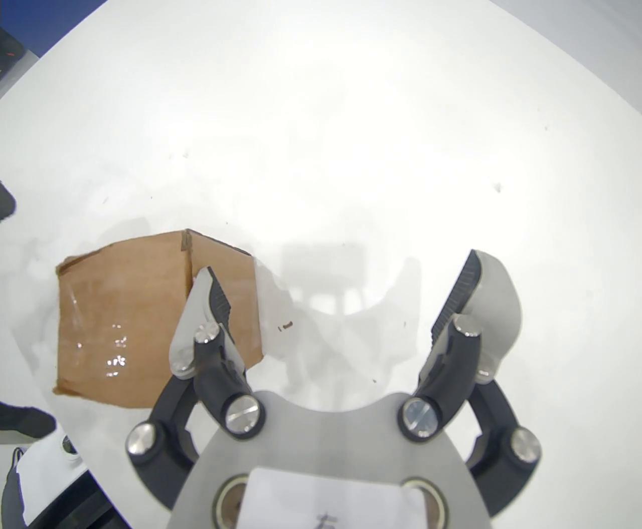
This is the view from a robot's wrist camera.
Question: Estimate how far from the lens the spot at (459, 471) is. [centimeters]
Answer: 4.8 cm

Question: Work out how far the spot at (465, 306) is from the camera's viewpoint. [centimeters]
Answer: 8.1 cm

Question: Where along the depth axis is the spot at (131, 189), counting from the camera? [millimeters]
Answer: 216 mm

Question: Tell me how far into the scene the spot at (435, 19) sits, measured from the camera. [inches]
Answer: 9.4 in

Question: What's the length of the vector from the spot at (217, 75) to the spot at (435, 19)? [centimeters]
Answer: 23.0 cm

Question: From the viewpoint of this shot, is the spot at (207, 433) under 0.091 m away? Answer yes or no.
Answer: No

